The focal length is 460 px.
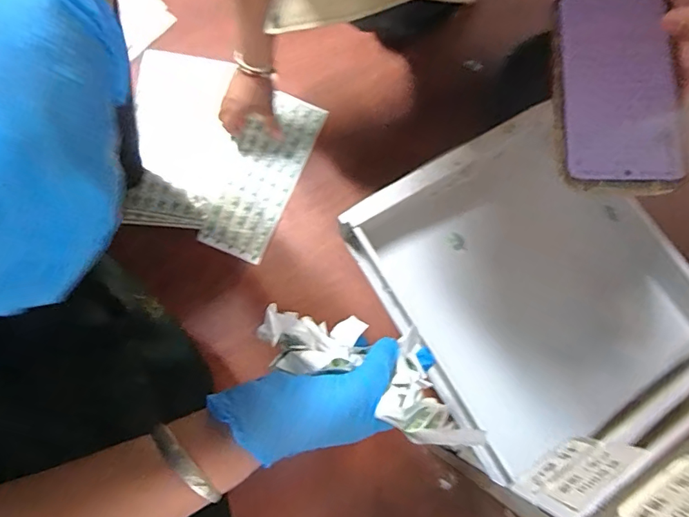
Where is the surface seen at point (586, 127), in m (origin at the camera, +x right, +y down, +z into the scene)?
(0.162, -0.087, 0.318)

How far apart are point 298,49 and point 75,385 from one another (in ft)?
2.05

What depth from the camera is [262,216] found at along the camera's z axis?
2.412ft

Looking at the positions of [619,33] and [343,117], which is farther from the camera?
[343,117]

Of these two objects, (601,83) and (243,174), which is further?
(243,174)

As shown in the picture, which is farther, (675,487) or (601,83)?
(601,83)

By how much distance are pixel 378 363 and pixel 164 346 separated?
12.30 inches

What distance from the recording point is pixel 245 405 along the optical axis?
0.30 m

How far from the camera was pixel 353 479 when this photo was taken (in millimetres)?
677

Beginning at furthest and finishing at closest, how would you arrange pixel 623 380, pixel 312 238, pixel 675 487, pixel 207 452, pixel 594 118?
pixel 312 238
pixel 623 380
pixel 594 118
pixel 207 452
pixel 675 487

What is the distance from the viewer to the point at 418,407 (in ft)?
0.98

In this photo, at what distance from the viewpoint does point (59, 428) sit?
41.8cm

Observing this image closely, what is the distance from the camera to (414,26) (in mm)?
532

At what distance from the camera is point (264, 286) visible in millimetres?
708

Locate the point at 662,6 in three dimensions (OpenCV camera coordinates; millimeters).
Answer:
(222, -176, 337)

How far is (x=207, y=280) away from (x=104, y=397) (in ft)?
0.90

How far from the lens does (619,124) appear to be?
1.028 feet

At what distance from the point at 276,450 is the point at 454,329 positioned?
0.29 metres

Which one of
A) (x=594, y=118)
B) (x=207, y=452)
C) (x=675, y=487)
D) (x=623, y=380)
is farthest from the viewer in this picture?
(x=623, y=380)

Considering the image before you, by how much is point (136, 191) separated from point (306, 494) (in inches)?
20.86

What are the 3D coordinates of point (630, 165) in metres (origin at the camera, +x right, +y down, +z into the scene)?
(0.181, -0.059, 0.300)

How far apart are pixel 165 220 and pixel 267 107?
0.24 m

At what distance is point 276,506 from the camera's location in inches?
25.16
